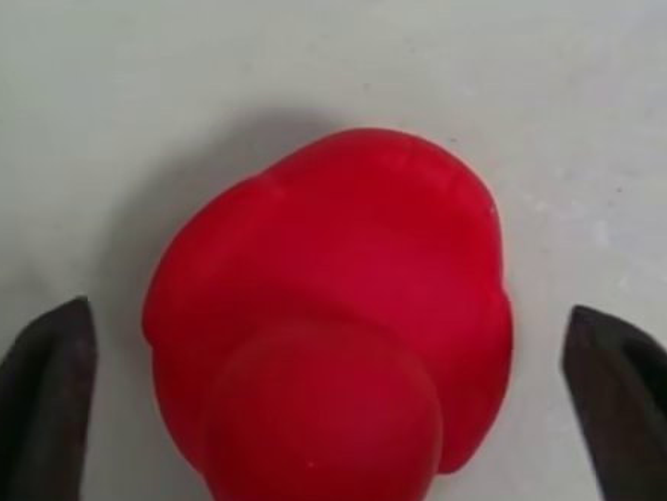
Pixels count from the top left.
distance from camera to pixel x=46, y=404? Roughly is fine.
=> Approximately 10 centimetres.
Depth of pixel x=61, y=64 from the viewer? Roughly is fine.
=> It's roughly 13 centimetres from the lens.
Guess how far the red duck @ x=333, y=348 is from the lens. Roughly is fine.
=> I'd estimate 10 centimetres.
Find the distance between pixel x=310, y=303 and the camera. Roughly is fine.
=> That's 11 centimetres.
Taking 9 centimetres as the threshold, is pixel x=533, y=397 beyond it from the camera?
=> Yes.
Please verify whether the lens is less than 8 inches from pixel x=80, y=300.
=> Yes.
